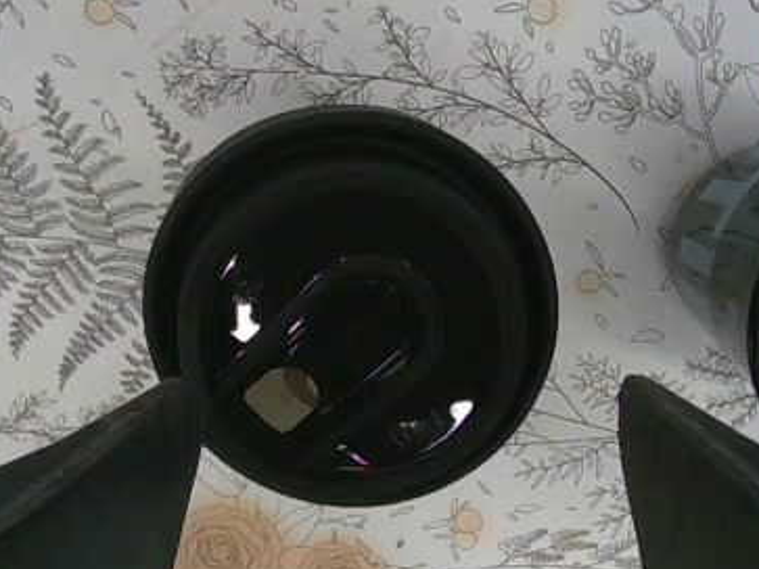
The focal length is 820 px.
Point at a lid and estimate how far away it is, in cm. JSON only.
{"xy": [352, 296], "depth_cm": 16.6}
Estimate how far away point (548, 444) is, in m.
0.29
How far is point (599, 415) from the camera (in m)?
0.29
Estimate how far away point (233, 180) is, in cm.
16.1
